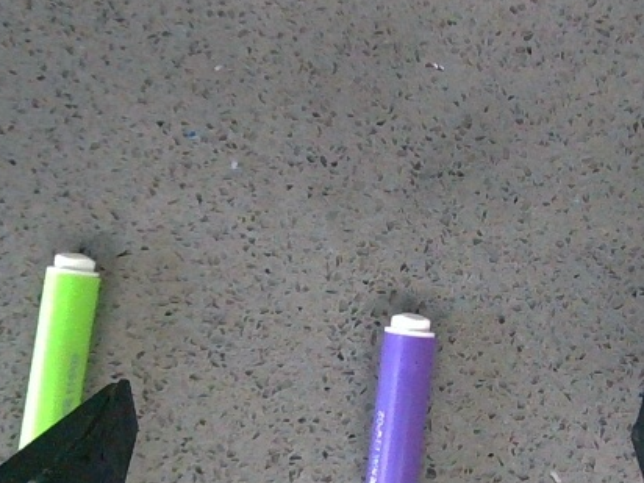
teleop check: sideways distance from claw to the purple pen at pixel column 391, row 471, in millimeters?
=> 11 millimeters right
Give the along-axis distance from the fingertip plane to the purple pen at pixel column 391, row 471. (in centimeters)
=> 5.2 centimeters
